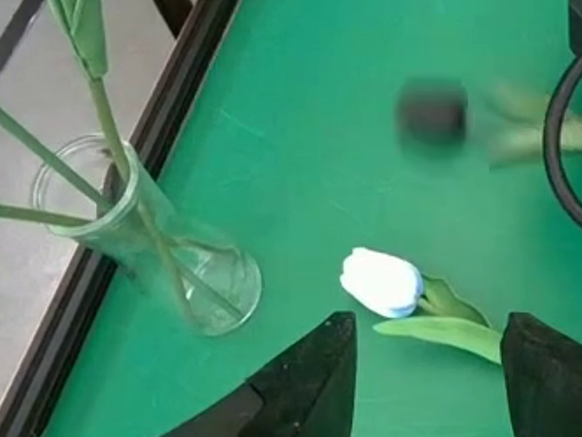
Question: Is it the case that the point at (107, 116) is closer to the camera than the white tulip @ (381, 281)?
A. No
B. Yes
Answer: B. Yes

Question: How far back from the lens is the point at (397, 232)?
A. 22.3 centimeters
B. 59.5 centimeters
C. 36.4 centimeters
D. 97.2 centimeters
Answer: C. 36.4 centimeters

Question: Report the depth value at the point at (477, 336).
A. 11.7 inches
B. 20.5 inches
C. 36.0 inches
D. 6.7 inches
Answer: A. 11.7 inches

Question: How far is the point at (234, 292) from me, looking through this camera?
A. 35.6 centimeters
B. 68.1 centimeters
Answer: A. 35.6 centimeters

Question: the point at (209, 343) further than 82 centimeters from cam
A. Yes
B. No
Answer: B. No

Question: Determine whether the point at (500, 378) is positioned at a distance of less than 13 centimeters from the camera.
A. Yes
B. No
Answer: B. No

